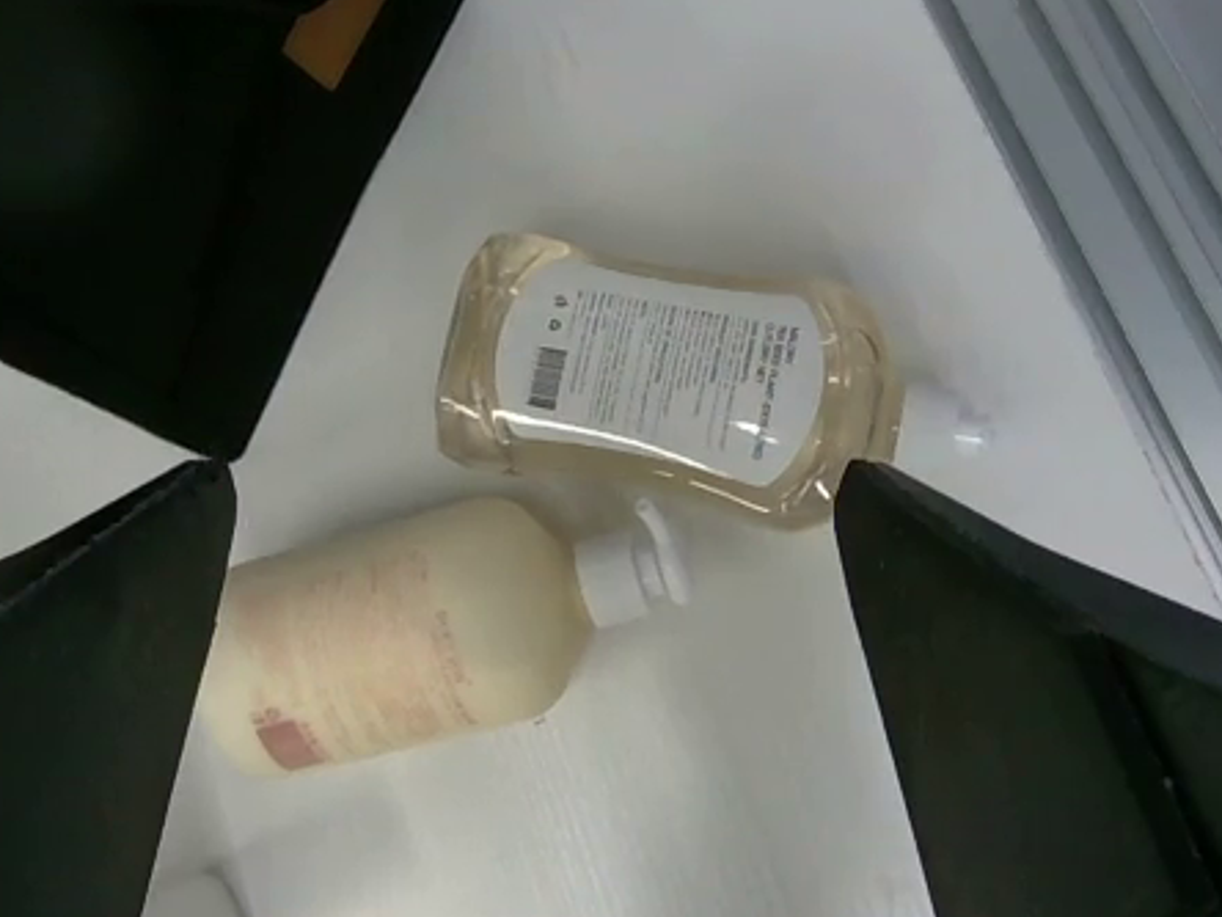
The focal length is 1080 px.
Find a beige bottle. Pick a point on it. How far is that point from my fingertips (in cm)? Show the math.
Where the fingertips would meet: at (529, 488), depth ≈ 14.9 cm
Beige bottle: at (397, 670), depth ≈ 34.4 cm
Ahead = object depth - fingertip depth = 34.4 - 14.9 = 19.5 cm
Right of the fingertips ≈ -4.4 cm
Down from the fingertips ≈ 8.4 cm
Distance = sqrt(ahead^2 + right^2 + down^2) = sqrt(19.5^2 + (-4.4)^2 + 8.4^2) = 21.7 cm
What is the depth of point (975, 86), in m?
0.42
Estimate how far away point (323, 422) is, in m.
0.45
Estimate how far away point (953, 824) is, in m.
0.11
